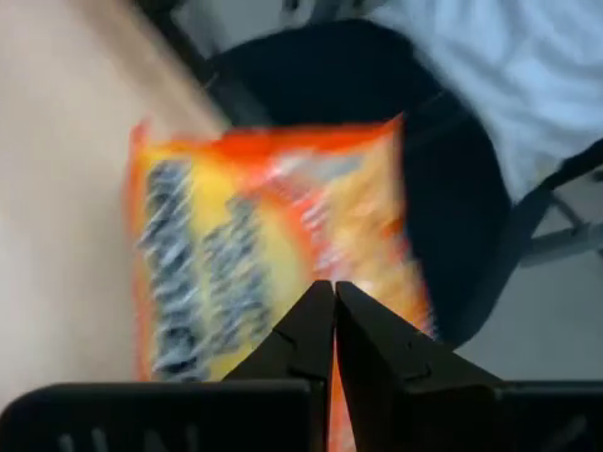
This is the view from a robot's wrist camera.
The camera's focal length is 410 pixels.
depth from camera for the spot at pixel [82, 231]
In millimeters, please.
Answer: ~164 mm
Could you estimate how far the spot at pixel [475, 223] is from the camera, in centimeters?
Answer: ~48.3 cm
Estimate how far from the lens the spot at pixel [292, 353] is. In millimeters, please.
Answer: ~66 mm
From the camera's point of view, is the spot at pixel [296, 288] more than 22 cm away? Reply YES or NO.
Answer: NO
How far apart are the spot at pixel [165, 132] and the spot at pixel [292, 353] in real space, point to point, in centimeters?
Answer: ~16.1 cm
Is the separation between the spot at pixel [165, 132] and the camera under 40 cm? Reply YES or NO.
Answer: YES
